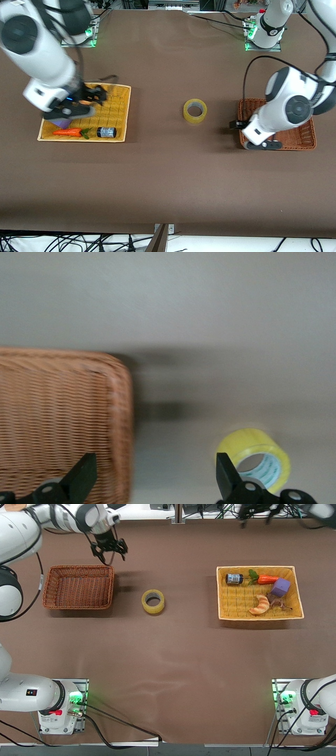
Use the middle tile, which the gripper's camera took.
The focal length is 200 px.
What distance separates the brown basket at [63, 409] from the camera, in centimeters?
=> Roughly 30.5 cm.
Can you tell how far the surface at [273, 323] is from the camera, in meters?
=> 0.300 m.
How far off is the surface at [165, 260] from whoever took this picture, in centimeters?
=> Approximately 26.6 cm.
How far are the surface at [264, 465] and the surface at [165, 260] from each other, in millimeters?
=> It's about 368 mm.
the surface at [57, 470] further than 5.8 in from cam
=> Yes.
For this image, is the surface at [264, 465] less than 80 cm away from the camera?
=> Yes.
